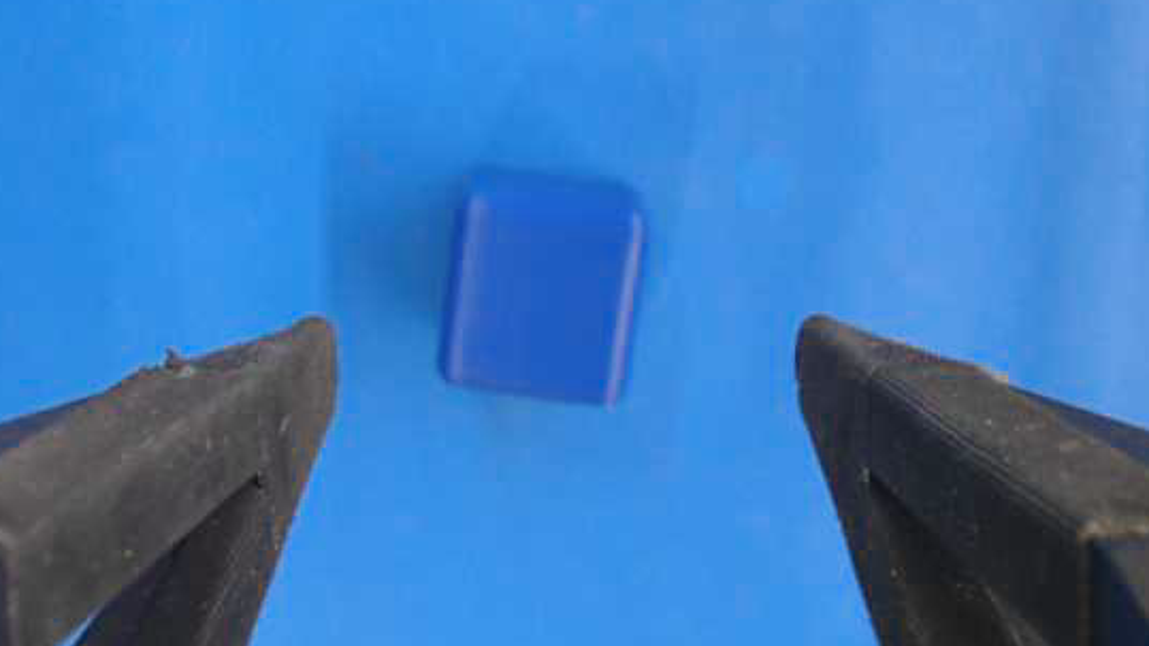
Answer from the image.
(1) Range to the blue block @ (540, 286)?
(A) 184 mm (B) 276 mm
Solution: B
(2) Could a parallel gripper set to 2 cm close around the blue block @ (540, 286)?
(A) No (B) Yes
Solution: A
